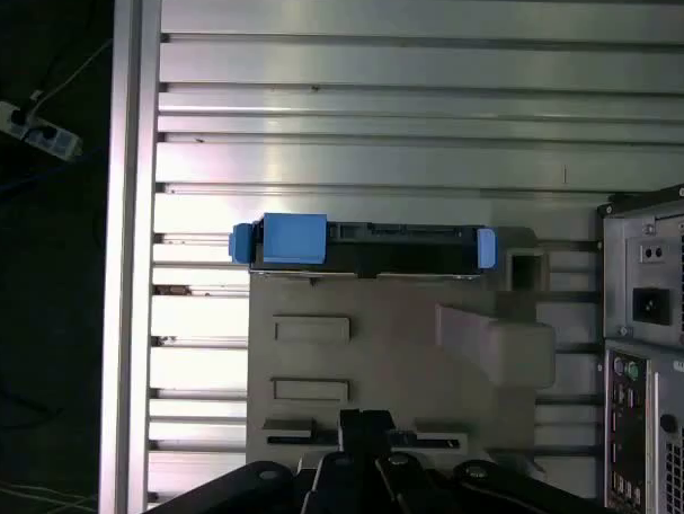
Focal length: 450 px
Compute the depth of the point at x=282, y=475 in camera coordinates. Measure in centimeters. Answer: 10.6 cm
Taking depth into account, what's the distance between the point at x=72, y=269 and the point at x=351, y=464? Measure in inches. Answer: 49.6 in
